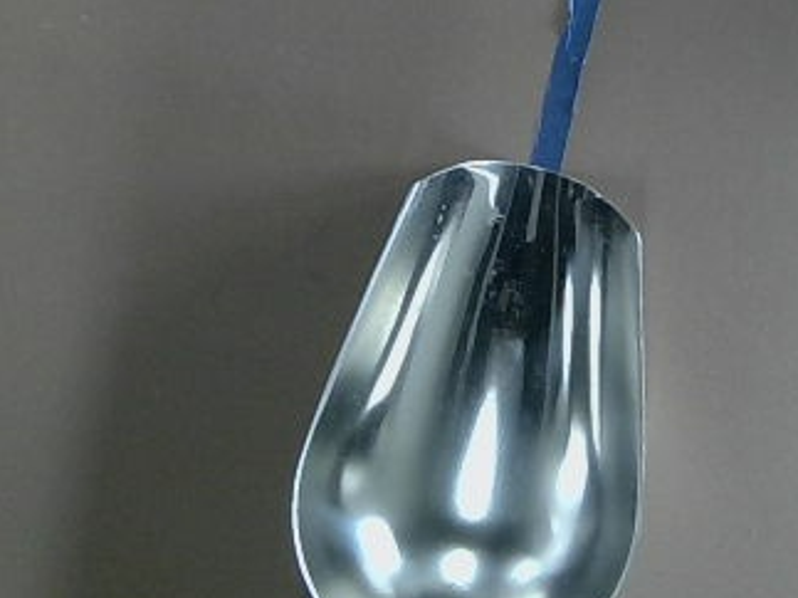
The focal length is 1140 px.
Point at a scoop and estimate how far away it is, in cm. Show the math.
Location: (470, 470)
Opposite edges: (297, 471), (641, 471)
Size in the image = 641 - 297 = 344 px
Real size: about 10.0 cm
Distance = focal length * real size / size in the image = 1140 * 10.0 / 344 = 33.1 cm
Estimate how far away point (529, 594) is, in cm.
32.8
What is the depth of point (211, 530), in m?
0.363
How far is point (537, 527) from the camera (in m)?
0.331
